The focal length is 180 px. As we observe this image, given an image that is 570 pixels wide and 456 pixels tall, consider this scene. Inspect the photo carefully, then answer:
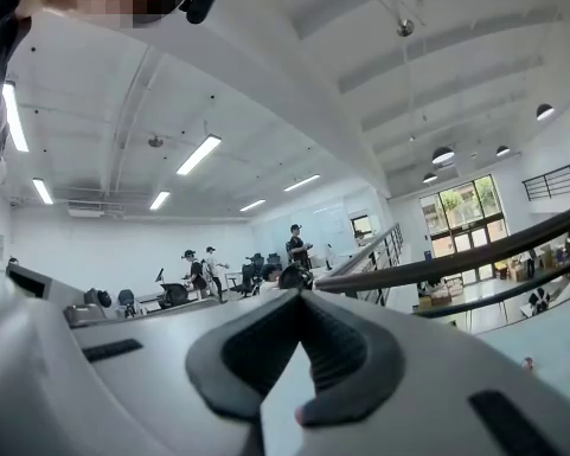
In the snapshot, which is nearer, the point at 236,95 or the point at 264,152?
the point at 236,95

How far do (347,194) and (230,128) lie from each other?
12.172 ft

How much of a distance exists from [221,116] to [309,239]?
4.161m

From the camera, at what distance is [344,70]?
205.1 cm

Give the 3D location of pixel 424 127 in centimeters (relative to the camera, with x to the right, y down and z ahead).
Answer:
(372.4, -264.1, 347.1)

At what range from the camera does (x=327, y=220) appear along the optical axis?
534.9cm

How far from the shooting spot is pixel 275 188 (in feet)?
20.312

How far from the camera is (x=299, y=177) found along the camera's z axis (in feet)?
17.867

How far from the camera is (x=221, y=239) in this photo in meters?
6.252

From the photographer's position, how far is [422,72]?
6.342ft

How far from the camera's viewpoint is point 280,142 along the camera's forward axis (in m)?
3.863

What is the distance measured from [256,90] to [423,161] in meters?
6.817

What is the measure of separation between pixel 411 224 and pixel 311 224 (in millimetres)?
3683

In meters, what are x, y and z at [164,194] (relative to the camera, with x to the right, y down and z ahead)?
(-2.605, -0.647, 3.481)

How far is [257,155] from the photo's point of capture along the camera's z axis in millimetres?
4259

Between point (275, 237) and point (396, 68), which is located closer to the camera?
point (396, 68)

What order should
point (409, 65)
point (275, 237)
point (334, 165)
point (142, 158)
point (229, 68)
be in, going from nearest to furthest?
point (229, 68)
point (409, 65)
point (142, 158)
point (334, 165)
point (275, 237)

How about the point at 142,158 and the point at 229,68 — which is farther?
the point at 142,158

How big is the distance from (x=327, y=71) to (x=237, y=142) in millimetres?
2284

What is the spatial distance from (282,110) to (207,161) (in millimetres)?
3518

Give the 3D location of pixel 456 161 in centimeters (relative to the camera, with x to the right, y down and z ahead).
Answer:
(555.5, -202.4, 402.0)

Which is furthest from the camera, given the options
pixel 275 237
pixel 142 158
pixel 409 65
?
pixel 275 237

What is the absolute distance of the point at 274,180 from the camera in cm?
573.6
